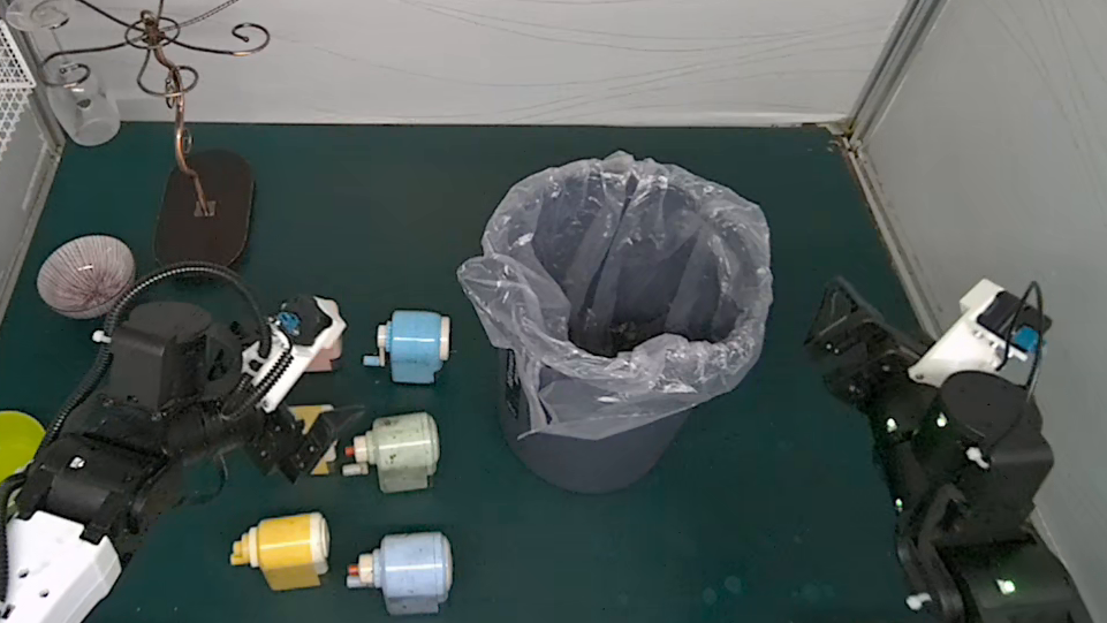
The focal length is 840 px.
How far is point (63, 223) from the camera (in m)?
1.139
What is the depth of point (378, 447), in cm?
84.0
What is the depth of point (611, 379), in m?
0.660
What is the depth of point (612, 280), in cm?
85.9
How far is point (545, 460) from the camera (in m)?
0.897
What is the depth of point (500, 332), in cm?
73.3
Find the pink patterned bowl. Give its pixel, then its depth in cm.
(81, 266), 104.3 cm
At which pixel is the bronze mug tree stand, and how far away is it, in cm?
(204, 206), 111.4 cm
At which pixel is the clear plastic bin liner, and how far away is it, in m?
(619, 286), 0.878 m
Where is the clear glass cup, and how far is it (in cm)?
(86, 112), 101.9 cm
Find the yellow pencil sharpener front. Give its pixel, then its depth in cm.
(292, 552), 78.1 cm
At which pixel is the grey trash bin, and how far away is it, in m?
(609, 460), 0.898 m
